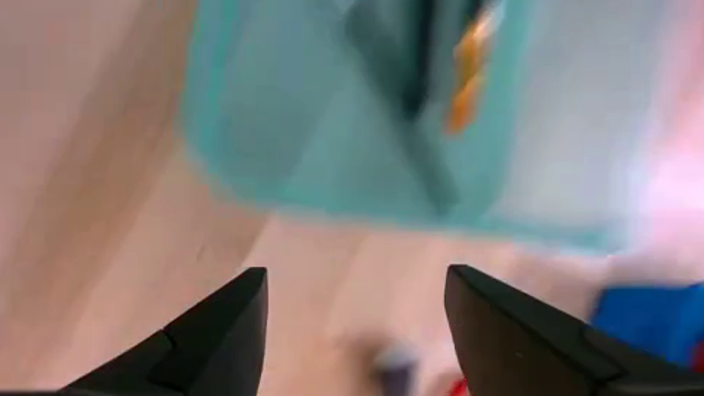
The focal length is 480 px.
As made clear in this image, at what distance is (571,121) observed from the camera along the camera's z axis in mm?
287

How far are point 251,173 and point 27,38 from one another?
0.277ft

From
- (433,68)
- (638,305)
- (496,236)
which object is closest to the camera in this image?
(433,68)

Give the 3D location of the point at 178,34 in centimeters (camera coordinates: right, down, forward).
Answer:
(-6.1, -5.8, 16.7)

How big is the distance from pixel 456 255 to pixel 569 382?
0.178 metres

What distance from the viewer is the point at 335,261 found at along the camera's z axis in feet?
0.683

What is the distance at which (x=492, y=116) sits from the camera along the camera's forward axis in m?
0.253

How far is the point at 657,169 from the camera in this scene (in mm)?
341

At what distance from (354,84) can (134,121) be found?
3.58 inches

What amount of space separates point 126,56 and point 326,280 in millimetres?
116

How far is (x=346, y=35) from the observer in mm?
204

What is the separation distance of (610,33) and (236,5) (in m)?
0.235

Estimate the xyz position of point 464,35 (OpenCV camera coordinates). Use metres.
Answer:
(0.054, -0.078, 0.238)

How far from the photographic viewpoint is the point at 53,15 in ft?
0.481

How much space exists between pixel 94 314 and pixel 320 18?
141 mm

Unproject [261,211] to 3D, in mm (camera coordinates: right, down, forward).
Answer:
(-36, 6, 189)

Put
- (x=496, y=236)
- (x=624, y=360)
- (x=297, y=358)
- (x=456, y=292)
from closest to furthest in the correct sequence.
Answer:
(x=624, y=360) < (x=456, y=292) < (x=297, y=358) < (x=496, y=236)

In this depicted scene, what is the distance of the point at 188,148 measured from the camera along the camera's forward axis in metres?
0.172

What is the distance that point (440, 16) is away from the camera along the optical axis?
0.230 m

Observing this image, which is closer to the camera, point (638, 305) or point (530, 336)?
point (530, 336)

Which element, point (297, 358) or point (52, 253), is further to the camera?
point (297, 358)

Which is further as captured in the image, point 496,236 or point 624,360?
point 496,236

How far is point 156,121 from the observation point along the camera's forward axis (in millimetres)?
165
